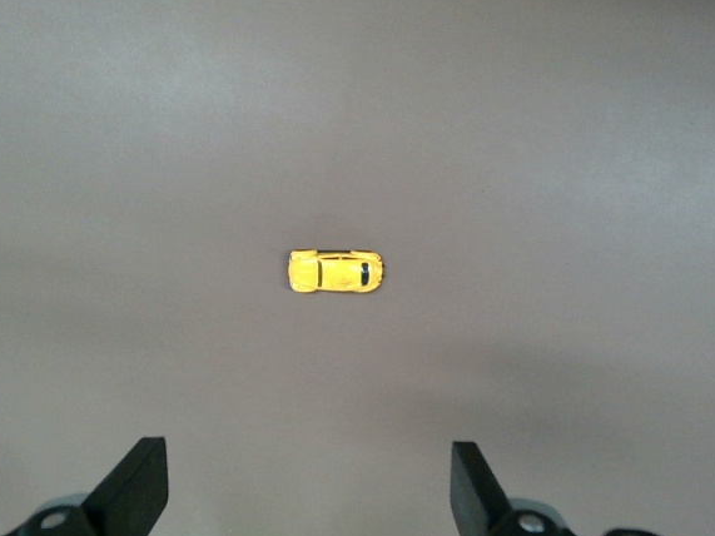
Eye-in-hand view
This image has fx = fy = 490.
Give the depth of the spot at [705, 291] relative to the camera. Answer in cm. 56.7 cm
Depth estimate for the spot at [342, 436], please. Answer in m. 0.601 m
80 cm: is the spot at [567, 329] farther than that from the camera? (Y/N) N
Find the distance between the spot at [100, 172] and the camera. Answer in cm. 55.7 cm
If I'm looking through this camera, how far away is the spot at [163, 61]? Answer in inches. 21.2 in
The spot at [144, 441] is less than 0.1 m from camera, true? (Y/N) N
